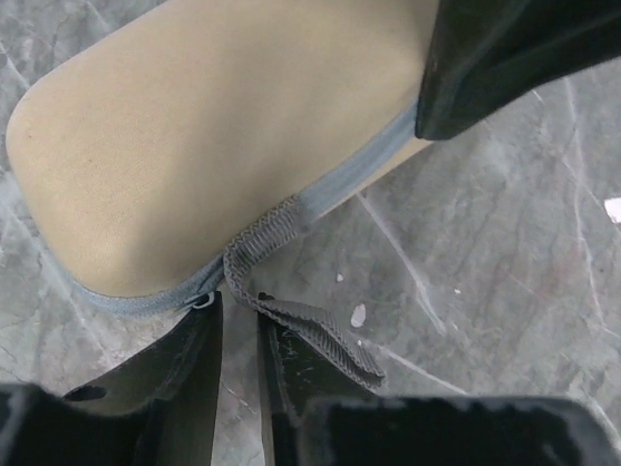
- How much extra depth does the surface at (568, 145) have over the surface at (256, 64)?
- Approximately 8.1 cm.
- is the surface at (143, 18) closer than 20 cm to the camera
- yes
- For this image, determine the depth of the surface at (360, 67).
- Roughly 11.3 cm.
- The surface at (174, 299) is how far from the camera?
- Estimated at 11.7 cm.
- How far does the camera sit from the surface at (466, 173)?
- It's 18.5 cm away.
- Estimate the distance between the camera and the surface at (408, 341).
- About 18.0 cm from the camera.
